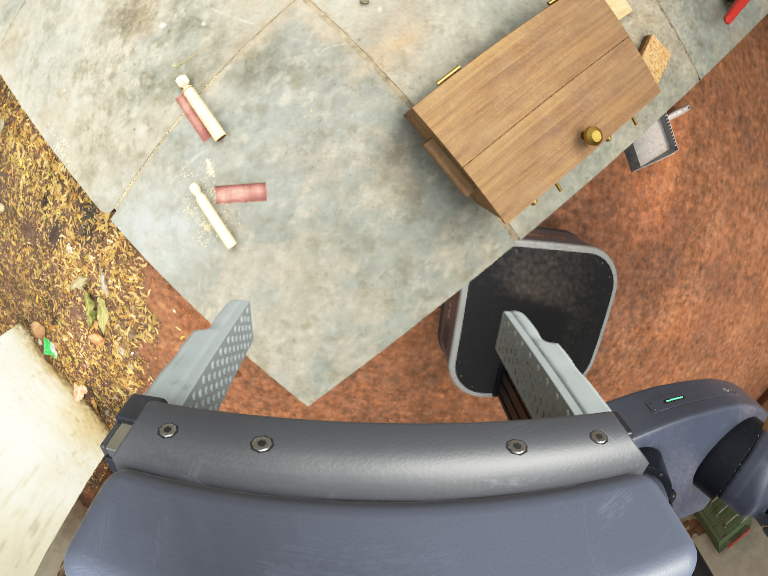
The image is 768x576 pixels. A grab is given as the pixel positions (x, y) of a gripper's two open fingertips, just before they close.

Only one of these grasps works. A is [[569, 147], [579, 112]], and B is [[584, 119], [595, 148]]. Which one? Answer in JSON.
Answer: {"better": "B", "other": "slips"}

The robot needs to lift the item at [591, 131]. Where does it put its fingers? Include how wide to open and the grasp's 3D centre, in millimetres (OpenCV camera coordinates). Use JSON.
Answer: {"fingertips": [[585, 119], [586, 151]], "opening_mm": 47, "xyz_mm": [288, -217, 452]}

